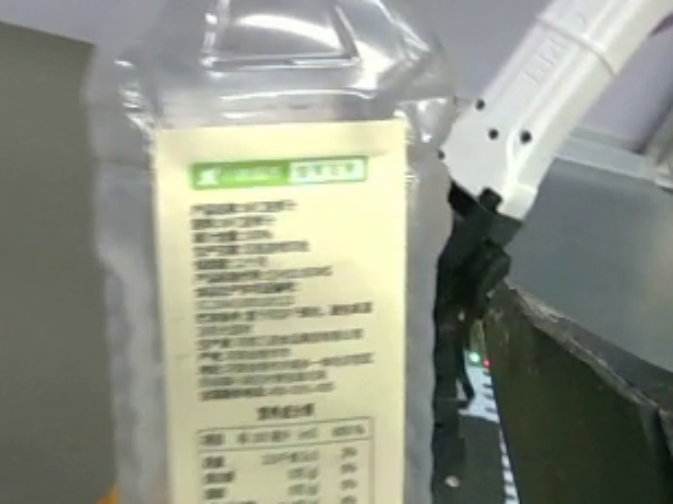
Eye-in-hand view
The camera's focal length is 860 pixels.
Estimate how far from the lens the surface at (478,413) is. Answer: 0.621 m
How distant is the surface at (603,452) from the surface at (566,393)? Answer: 0.012 m
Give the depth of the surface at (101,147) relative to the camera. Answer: 0.169 m
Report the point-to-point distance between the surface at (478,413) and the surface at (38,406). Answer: 0.301 m
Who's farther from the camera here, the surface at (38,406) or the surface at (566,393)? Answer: The surface at (38,406)
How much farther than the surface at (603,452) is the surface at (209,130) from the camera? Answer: 0.057 m
